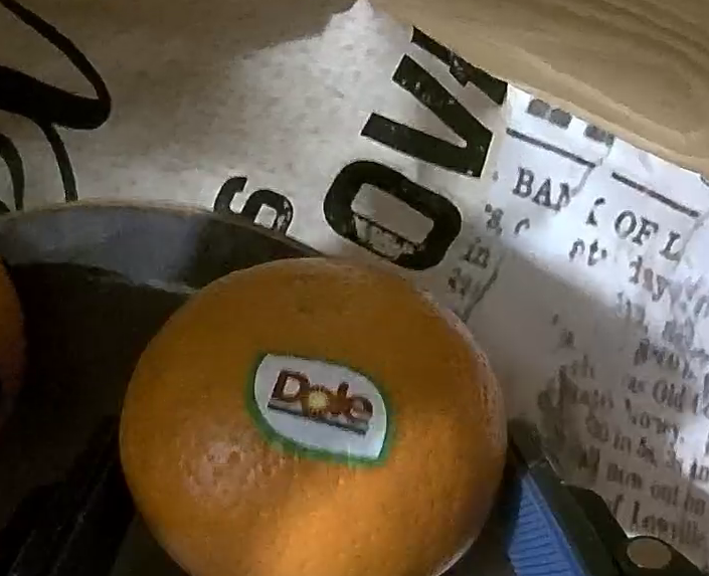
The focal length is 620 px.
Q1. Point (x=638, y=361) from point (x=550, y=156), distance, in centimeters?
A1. 7.0 centimetres

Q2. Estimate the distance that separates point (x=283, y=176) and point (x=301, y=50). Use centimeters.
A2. 3.8 centimetres

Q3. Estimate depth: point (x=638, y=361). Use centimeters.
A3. 17.8 centimetres

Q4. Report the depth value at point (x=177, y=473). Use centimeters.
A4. 8.3 centimetres

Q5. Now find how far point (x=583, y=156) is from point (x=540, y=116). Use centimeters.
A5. 1.9 centimetres

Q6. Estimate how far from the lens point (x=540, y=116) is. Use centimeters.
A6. 18.5 centimetres

